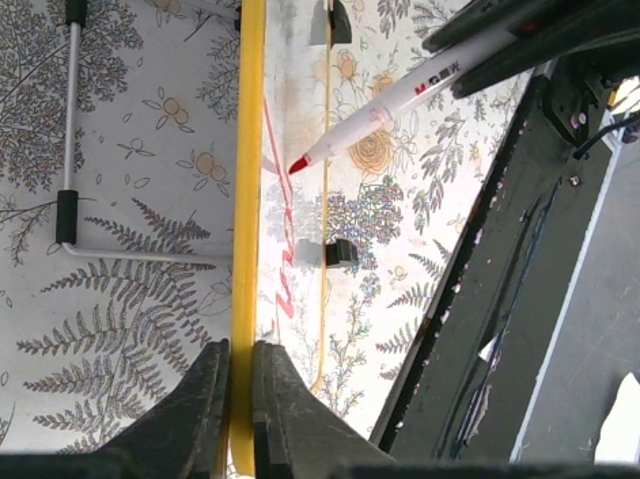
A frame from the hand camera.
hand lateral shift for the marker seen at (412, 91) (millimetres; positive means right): 49
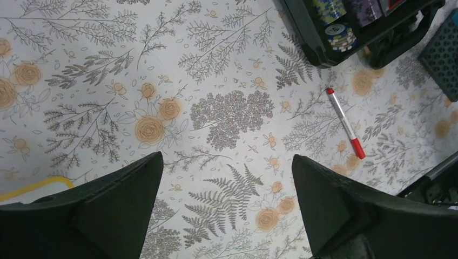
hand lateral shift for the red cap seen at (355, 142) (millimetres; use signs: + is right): 224
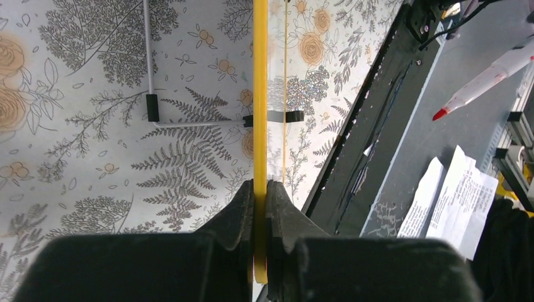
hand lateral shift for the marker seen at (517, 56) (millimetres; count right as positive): 115
